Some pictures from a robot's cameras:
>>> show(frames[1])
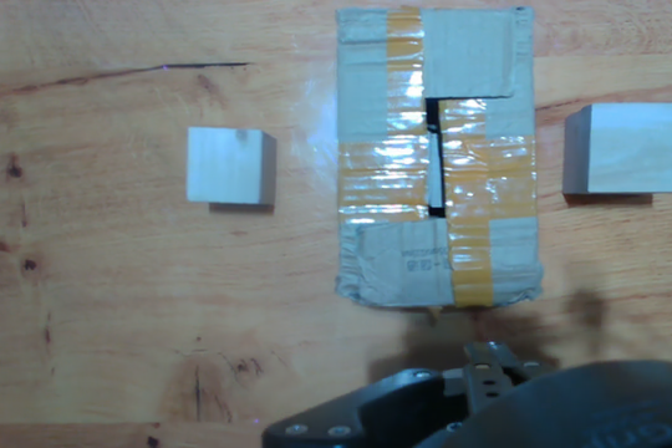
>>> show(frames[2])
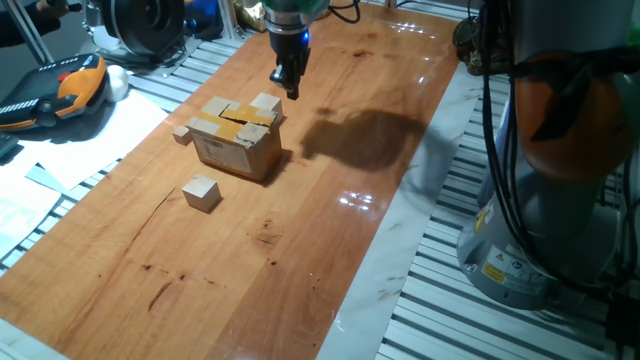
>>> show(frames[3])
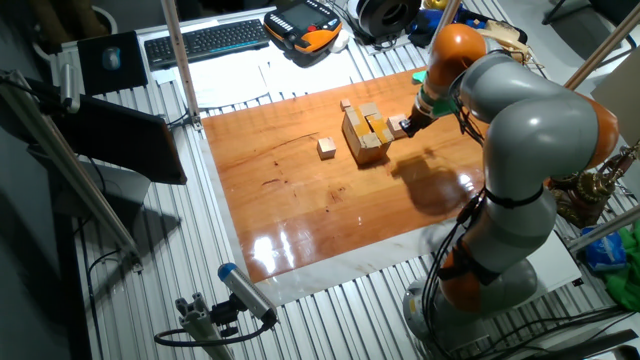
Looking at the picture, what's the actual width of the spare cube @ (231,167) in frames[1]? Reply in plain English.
Best guess: 6.1 centimetres.
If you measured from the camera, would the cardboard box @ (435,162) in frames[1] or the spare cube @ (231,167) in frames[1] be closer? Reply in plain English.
It's the cardboard box.
